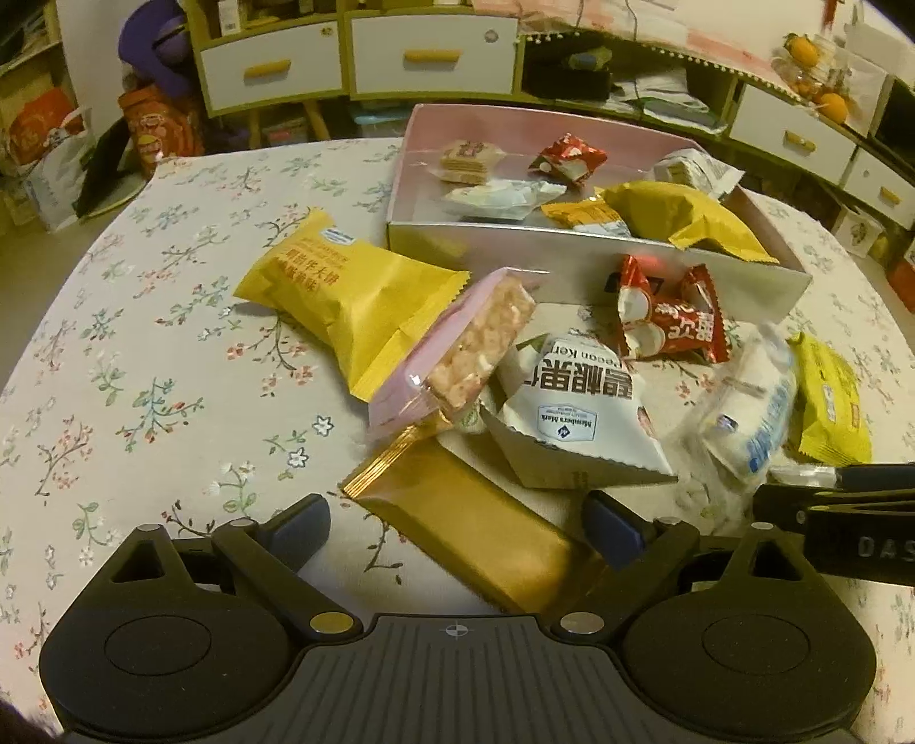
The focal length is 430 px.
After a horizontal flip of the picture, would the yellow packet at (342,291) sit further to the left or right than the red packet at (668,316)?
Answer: Right.
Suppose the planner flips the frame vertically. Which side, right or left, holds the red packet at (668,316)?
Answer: Right.
